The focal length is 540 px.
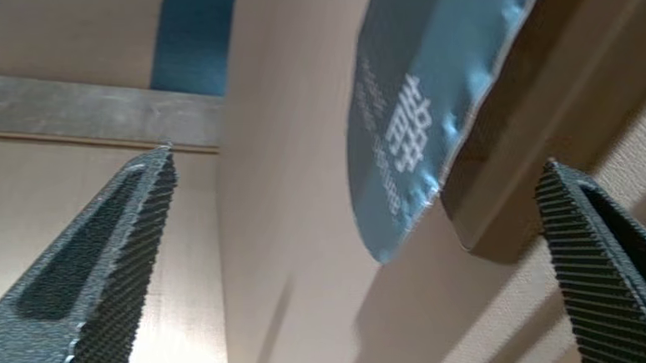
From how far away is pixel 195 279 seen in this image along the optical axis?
1151 mm

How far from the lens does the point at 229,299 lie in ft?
3.377

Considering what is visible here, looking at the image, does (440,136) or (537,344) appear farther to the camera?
(537,344)

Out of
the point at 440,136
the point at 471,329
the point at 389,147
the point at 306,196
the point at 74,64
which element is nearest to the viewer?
the point at 440,136

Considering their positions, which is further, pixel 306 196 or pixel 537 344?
pixel 306 196

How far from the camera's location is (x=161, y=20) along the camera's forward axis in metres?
1.797

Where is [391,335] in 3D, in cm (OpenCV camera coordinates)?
(3.8, 8.7, 30.1)

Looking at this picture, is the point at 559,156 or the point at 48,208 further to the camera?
the point at 48,208

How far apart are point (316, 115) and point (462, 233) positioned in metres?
0.280

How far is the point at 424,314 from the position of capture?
263 mm

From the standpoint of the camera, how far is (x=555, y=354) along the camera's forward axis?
182 millimetres

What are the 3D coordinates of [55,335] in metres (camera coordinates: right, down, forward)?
(-0.039, 0.022, 0.076)

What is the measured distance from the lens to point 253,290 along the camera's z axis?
765mm

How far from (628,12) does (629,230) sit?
0.065 m

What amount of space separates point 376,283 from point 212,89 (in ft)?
4.464

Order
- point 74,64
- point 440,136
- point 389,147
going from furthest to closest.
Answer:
point 74,64 → point 389,147 → point 440,136

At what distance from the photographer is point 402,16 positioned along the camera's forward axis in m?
0.159

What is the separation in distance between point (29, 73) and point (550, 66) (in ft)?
5.251

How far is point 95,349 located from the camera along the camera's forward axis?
82 millimetres

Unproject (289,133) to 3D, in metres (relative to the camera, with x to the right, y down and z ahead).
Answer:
(-0.036, -0.049, 0.562)

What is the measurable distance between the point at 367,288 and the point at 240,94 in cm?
65.7

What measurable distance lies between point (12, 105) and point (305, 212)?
1199 millimetres

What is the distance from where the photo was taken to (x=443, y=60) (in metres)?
0.134
